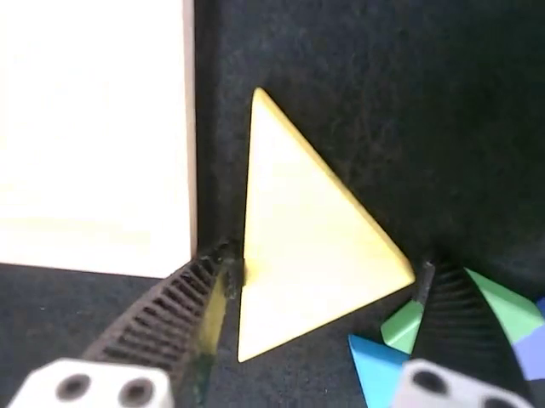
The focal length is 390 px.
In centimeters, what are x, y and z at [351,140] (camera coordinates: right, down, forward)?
(2.2, -1.5, 10.0)

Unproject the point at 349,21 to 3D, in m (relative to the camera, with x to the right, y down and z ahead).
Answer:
(0.018, -0.038, 0.083)

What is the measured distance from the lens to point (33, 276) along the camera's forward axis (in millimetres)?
134

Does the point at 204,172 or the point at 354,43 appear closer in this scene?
the point at 354,43

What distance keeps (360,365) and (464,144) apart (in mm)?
86

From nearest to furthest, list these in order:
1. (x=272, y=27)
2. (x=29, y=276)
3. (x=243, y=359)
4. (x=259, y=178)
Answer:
(x=272, y=27) → (x=259, y=178) → (x=29, y=276) → (x=243, y=359)

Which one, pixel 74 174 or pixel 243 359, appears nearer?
pixel 74 174

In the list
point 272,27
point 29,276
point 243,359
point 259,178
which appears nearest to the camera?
point 272,27

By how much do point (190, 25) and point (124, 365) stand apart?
0.242ft

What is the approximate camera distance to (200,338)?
3.56 inches

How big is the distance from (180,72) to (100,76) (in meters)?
0.020

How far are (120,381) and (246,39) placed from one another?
7.5cm

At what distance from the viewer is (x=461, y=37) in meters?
0.086

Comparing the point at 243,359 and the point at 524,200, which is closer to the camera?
the point at 524,200

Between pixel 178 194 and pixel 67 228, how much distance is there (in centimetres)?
3.8

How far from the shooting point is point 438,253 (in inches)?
4.79

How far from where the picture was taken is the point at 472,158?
0.340ft

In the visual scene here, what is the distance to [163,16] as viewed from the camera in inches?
3.35

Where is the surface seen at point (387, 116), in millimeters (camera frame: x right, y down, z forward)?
(30, -20, 97)

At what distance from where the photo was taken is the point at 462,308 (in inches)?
3.65

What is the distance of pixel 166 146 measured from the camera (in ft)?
0.338

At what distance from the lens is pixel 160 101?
9.6 centimetres

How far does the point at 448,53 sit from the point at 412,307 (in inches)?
3.24
